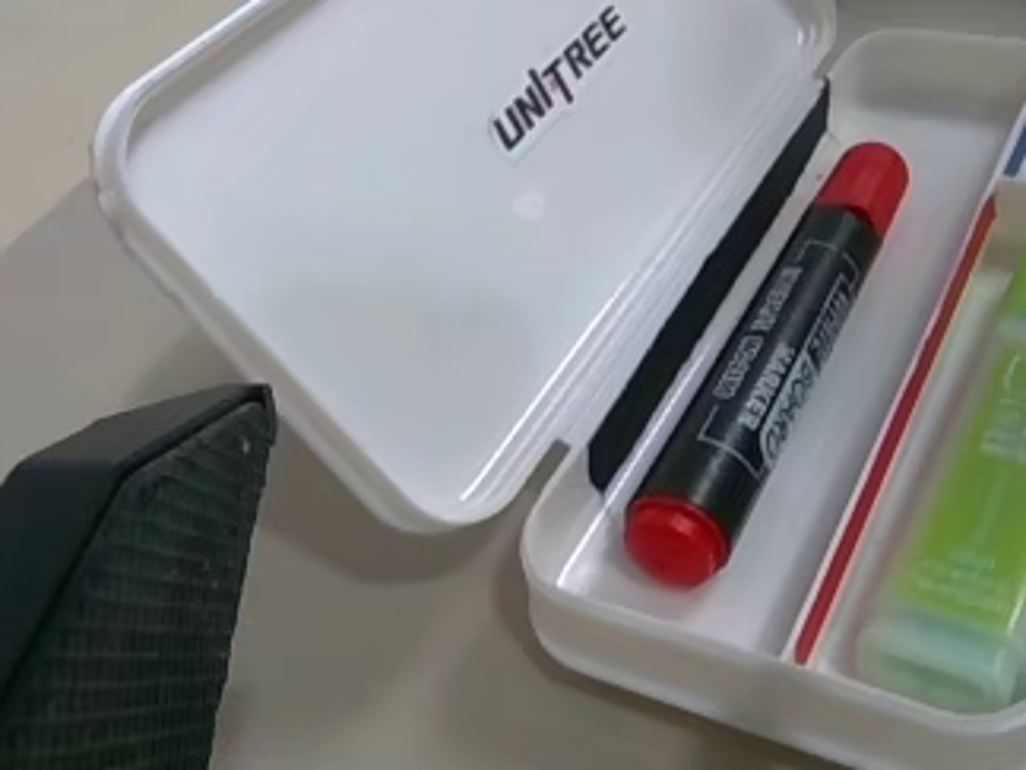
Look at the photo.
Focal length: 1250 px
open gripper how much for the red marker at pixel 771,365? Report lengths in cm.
Somewhere near 1.7 cm.
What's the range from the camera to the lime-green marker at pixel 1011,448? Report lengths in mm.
About 206 mm.
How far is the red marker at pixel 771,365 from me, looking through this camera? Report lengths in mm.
Maybe 228 mm.
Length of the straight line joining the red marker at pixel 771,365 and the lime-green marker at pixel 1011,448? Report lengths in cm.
Close to 4.5 cm.
